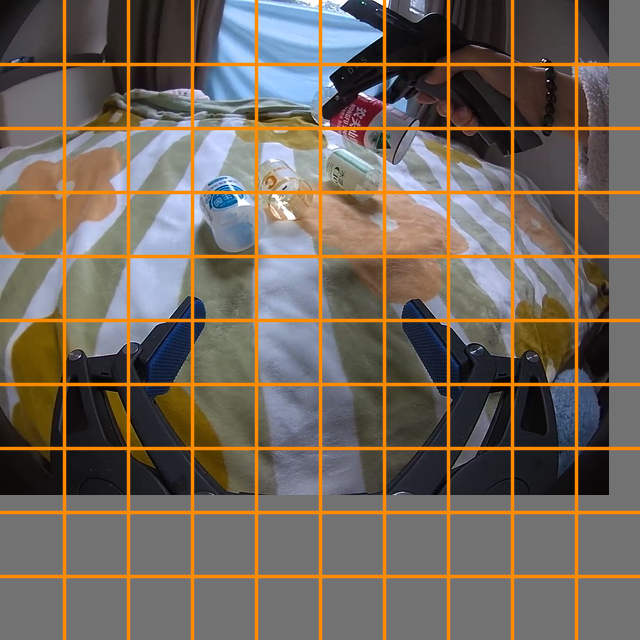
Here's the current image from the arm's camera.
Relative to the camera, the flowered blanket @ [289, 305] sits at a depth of 20.0 cm.
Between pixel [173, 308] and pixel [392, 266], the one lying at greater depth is pixel [392, 266].
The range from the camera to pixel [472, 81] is 12.4 cm.
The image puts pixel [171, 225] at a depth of 26.0 cm.
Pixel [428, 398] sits 13.7 cm from the camera.
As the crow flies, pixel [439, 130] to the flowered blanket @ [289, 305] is 130.8 cm.
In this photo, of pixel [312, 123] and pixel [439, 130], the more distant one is pixel [439, 130].
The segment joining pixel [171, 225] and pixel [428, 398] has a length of 33.0 cm.
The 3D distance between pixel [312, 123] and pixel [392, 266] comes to 53.7 cm.
